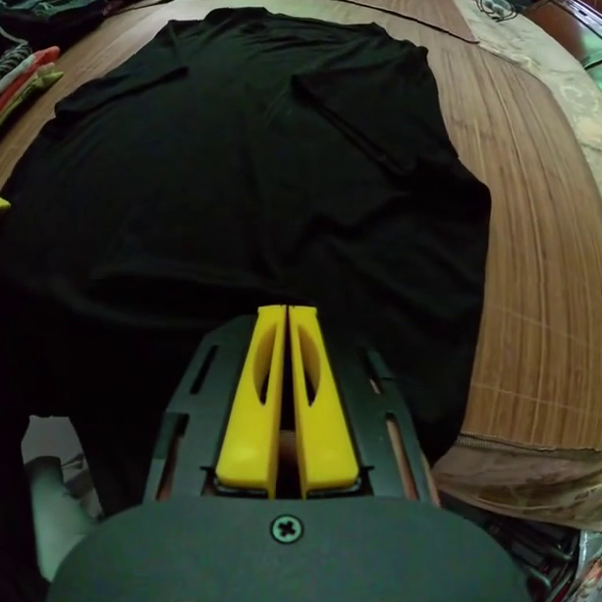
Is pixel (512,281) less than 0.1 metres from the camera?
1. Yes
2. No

2. No

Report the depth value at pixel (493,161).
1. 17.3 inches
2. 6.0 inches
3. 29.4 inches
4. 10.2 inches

4. 10.2 inches

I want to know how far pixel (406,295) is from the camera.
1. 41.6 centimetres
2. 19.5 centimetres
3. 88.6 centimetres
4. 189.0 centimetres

2. 19.5 centimetres

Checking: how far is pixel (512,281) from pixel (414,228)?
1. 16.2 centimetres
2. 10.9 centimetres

2. 10.9 centimetres

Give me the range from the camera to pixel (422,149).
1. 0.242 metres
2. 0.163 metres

1. 0.242 metres

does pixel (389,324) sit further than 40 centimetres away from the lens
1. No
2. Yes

1. No

